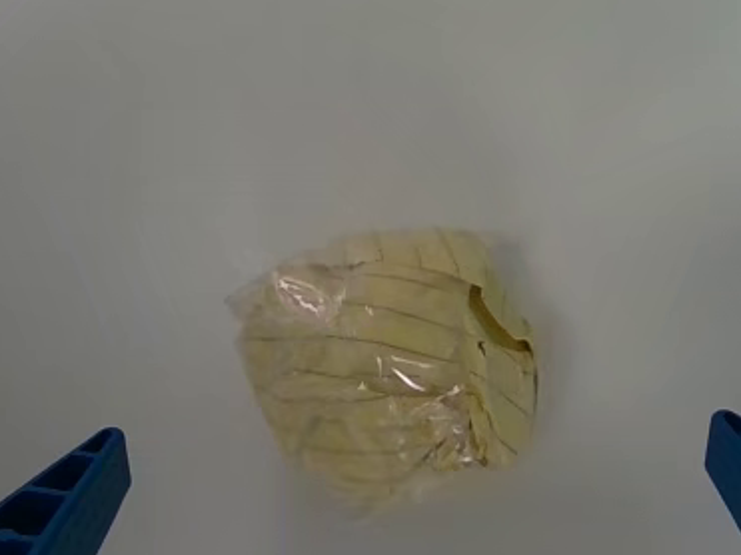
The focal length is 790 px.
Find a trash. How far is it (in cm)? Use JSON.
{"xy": [388, 370], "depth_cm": 15.8}
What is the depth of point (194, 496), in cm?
21.5
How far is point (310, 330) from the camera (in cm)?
16.5
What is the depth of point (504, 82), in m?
0.224
